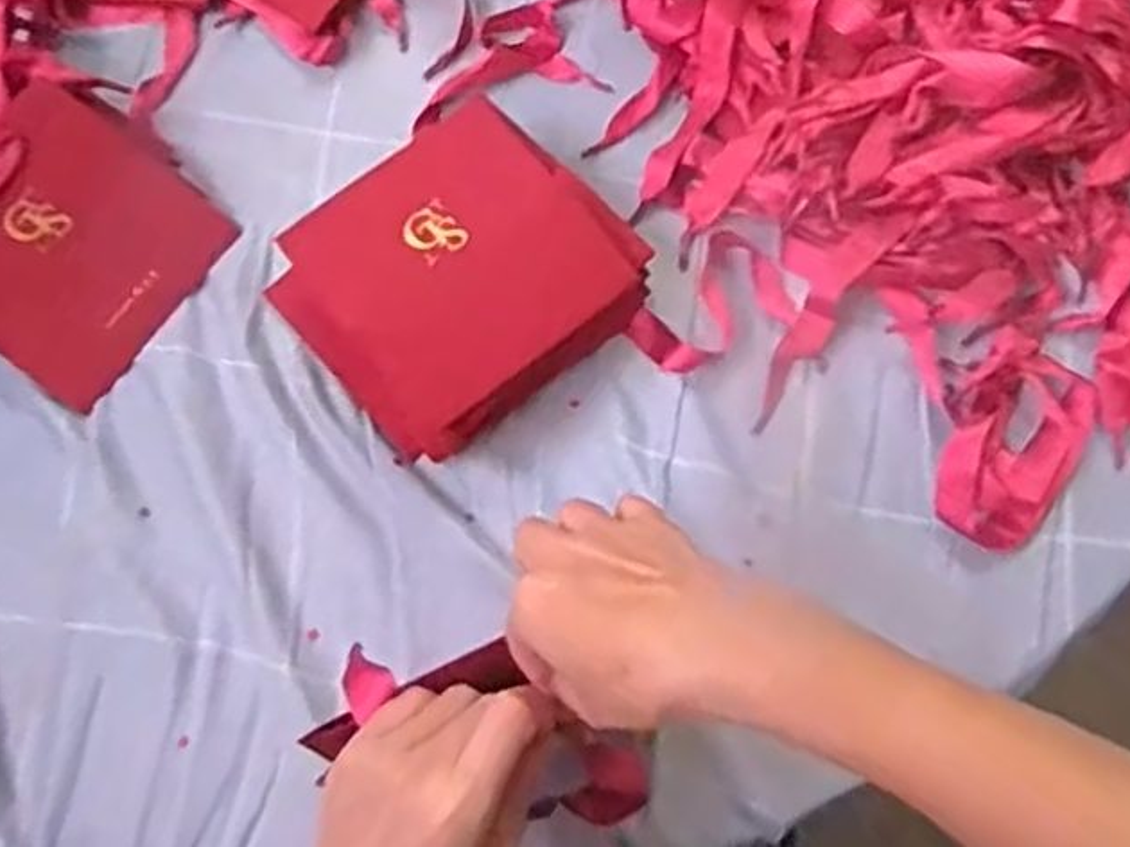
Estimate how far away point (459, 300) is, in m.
0.568
